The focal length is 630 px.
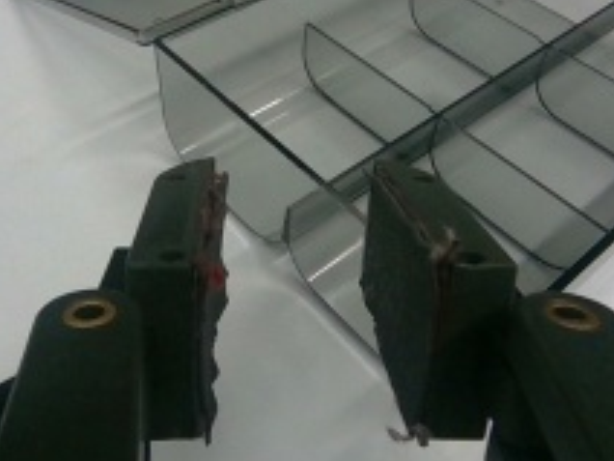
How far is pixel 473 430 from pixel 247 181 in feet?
0.34

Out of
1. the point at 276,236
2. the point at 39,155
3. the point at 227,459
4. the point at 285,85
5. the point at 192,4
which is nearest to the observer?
the point at 227,459

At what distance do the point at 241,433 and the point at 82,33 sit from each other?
17.5 centimetres

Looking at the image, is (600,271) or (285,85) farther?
(285,85)

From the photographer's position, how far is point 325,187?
146 millimetres

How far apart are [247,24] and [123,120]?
0.187 feet

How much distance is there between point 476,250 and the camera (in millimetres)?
81

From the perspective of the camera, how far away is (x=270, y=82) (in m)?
0.23

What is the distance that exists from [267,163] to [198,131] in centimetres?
3.3

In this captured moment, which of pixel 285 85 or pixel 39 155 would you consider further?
pixel 285 85

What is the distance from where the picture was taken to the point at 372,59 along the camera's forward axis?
0.25m

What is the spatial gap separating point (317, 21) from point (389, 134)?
0.160 ft

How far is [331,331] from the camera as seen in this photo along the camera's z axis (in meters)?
0.18

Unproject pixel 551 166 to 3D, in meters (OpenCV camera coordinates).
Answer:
(0.082, -0.022, 0.222)

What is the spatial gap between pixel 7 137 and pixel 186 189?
14.5cm

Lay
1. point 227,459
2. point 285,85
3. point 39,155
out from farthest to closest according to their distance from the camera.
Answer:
point 285,85, point 39,155, point 227,459

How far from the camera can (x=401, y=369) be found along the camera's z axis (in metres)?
0.09

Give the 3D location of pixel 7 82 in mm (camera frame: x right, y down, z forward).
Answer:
(-113, -56, 224)

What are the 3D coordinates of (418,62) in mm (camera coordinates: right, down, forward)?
(43, -66, 250)

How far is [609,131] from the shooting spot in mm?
224

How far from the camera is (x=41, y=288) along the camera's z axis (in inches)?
6.85

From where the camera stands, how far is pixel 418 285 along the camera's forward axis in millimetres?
85

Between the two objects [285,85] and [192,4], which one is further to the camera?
[192,4]
